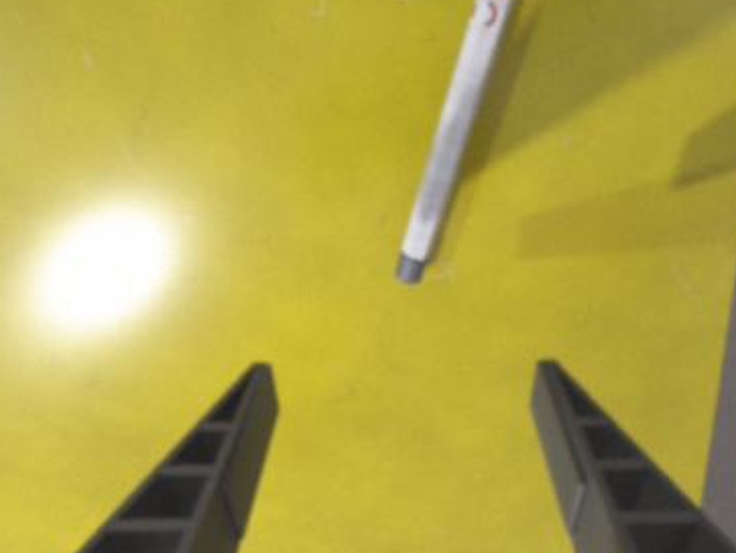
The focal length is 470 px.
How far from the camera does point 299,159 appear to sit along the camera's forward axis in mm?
131

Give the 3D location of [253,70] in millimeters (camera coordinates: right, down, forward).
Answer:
(-29, -52, 118)

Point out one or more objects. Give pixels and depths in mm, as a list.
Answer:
- pencil (460, 108): 113 mm

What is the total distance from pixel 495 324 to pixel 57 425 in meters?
0.169

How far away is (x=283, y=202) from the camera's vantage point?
0.455 ft

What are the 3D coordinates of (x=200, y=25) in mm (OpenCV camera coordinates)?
(-40, -61, 113)

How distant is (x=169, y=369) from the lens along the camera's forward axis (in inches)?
7.00

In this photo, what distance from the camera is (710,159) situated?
0.125m

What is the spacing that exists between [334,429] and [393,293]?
7.0 cm

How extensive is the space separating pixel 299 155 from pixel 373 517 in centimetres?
17.3

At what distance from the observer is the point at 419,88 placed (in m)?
0.118

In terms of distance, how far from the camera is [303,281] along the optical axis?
0.506ft

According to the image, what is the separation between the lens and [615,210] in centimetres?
13.5

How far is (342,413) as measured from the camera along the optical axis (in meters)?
0.188
